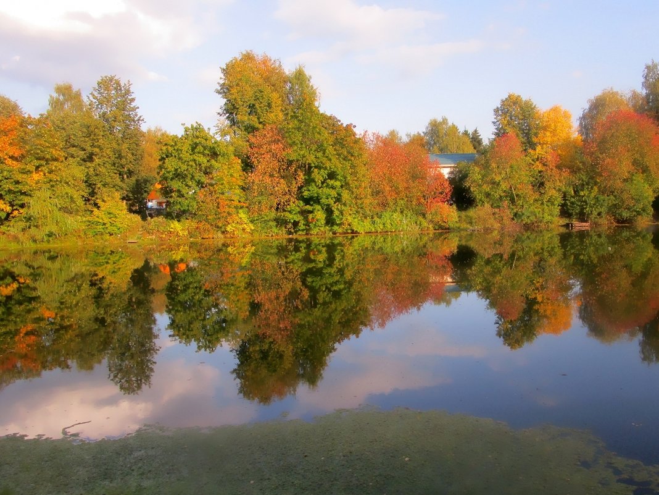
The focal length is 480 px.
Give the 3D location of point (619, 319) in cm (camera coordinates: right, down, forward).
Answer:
(581, 143, 955)

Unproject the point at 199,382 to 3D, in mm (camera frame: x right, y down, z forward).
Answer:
(-1906, 1983, 7004)

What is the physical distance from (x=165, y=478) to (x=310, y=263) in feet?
48.8

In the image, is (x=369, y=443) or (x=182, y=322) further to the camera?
(x=182, y=322)

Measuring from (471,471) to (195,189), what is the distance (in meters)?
32.4

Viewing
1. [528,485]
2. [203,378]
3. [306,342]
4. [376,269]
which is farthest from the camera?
[376,269]

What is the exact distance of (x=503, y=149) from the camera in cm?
3938

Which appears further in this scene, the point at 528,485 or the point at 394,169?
the point at 394,169

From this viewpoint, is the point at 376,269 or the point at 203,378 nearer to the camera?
the point at 203,378

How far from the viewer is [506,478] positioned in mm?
4188

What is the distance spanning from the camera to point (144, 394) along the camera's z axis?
6672 millimetres

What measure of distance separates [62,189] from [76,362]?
27470 mm

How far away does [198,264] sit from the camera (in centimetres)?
2055

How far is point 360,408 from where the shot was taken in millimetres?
5824

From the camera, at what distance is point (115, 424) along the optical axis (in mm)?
5676

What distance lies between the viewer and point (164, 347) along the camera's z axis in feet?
28.9

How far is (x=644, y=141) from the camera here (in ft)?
126

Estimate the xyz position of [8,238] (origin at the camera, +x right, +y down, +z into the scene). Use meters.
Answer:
(-20.30, -0.55, 30.22)

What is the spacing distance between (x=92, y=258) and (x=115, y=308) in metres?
13.8

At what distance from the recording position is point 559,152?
4316 centimetres

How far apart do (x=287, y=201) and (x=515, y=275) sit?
76.2 feet

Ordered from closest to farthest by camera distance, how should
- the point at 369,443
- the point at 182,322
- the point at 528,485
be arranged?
the point at 528,485
the point at 369,443
the point at 182,322

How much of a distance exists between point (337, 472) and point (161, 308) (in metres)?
8.76
